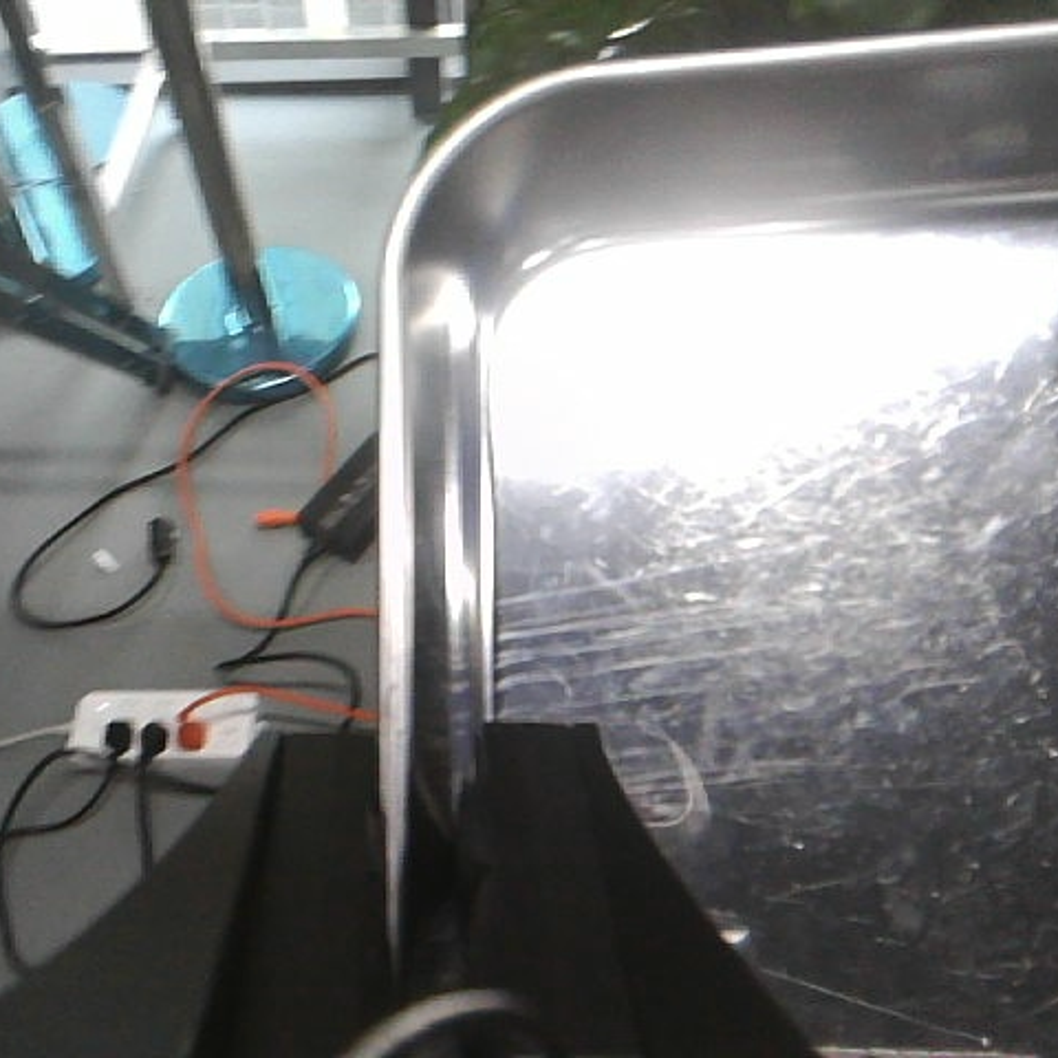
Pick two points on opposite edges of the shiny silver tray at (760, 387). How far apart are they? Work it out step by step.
Real size ≈ 14.9 cm
Edges: (760, 54), (760, 968)
Size in pixels = 968 - 54 = 914 px
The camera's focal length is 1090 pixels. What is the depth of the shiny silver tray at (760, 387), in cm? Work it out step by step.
Distance from the camera = focal length · real size / size in pixels = 1090 · 14.9 / 914 = 17.8 cm
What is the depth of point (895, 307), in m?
0.196
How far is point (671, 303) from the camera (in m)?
0.201
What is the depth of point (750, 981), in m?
0.080
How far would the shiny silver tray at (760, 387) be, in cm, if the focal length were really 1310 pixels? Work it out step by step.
Distance from the camera = focal length · real size / size in pixels = 1310 · 14.9 / 914 = 21.4 cm
